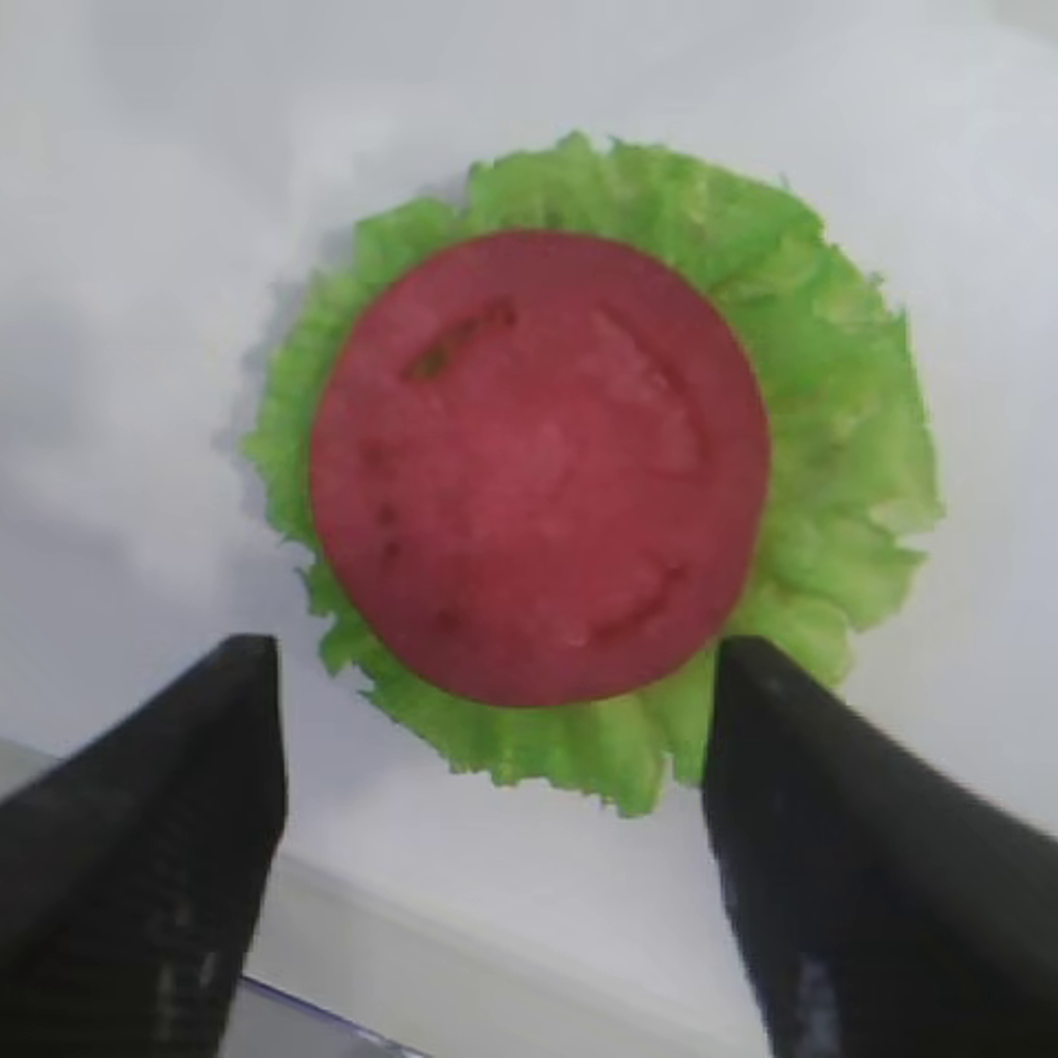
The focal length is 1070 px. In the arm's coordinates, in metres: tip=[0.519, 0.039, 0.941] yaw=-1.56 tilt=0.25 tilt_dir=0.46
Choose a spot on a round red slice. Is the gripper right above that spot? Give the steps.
Round red slice: at (541, 435)
Spot straight below the gripper: (533, 588)
Offset right in the image ≈ 0.001 m
Offset up in the image ≈ 0.027 m
Image right, in the arm's axes = (cos(yaw), sin(yaw)) = (cos(-1.56), sin(-1.56)) = (0.011, -1.000)
Image up, in the arm's axes = (-sin(yaw), cos(yaw)) = (1.000, 0.011)
Move = offset right * image right + offset up * image up = 0.001 * (0.011, -1.000) + 0.027 * (1.000, 0.011) = (0.027, -0.001) m
Goal = tip + move = (0.519, 0.039) + (0.027, -0.001) = (0.546, 0.038) m
Length of the move = sqrt(0.027^2 + (-0.001)^2) = 0.027 m
Lined up (within 0.02 m)? 0.027 >= 0.02, so no
